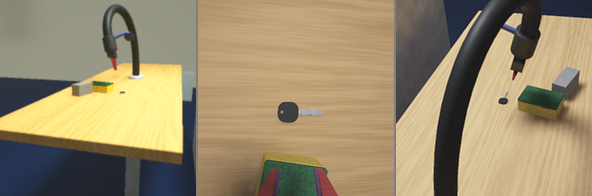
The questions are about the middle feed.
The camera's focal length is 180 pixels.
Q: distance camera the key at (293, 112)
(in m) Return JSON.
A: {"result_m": 0.227}
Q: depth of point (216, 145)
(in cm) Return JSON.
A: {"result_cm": 21.2}
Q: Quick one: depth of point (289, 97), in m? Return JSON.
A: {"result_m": 0.229}
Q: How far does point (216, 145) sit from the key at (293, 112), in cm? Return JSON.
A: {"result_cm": 9.7}
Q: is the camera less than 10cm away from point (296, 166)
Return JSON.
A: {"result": false}
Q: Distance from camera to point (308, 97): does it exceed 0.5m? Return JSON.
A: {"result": false}
